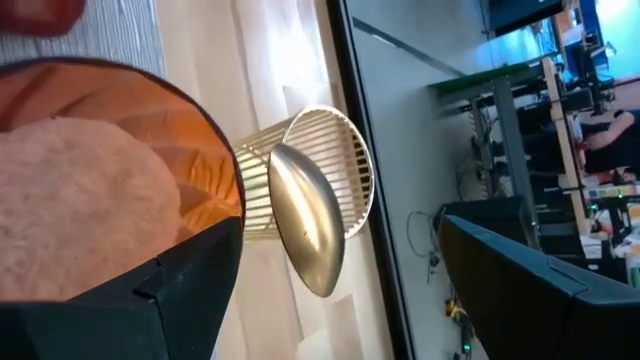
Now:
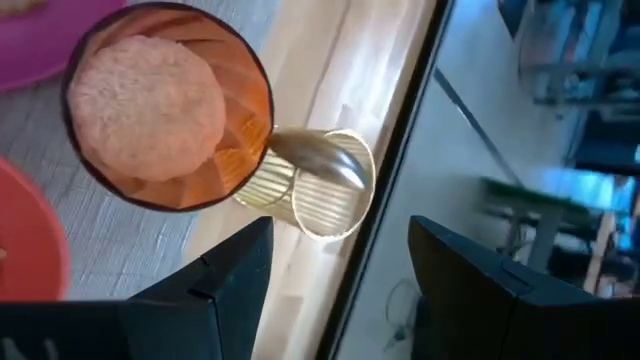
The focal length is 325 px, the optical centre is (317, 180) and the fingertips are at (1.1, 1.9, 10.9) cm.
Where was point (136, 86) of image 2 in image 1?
[31, 202]
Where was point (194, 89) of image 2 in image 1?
[113, 161]
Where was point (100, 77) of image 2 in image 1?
out of view
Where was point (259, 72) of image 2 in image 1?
[180, 98]
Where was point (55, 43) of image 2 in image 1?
out of view
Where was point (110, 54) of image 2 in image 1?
out of view
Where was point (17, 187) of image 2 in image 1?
out of view
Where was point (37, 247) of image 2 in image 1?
out of view
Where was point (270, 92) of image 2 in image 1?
[206, 115]
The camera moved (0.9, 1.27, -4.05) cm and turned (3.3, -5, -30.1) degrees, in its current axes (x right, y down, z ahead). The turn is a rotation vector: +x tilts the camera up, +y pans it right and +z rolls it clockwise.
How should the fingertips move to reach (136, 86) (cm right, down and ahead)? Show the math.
In image 1: (31, 202)
Lens distortion: small
Without the rotation = (31, 202) rotated by (-3.3, 5, 30.1) degrees = (99, 89)
Parallax in x = 99 - 136 = -37 px
Pixels from centre = 99 - 317 = -218 px
Depth = (focal length * move right - pixels from centre * move ahead) / parallax = (325 * 0.9 - (-218) * (-4.05)) / (-37) = (292.5 - 882.9) / (-37) = -590.4 / (-37) = 16.0 cm
Right of the camera = (x - centre x) * depth / focal length = (136 - 317) * 16.0 / 325 = -8.9 cm
Down from the camera = (y - centre y) * depth / focal length = (86 - 180) * 16.0 / 325 = -4.6 cm
From the fingertips = (right, down, depth) - fingertips = (-8.9, -4.6, 16.0) - (1.1, 1.9, 10.9) = (-10.0, -6.5, 5.1) cm
Would the fingertips close on that exact spot? no
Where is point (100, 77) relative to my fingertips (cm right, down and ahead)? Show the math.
In image 1: out of view, so can't triangulate
Estimated depth: about 14.7 cm
Right of the camera: about -10.0 cm
Down from the camera: about -4.7 cm
From the fingertips = (right, down, depth) - fingertips = (-10.0, -4.7, 14.7) - (1.1, 1.9, 10.9) = (-11.1, -6.6, 3.8) cm
Would the fingertips close on that exact spot? no
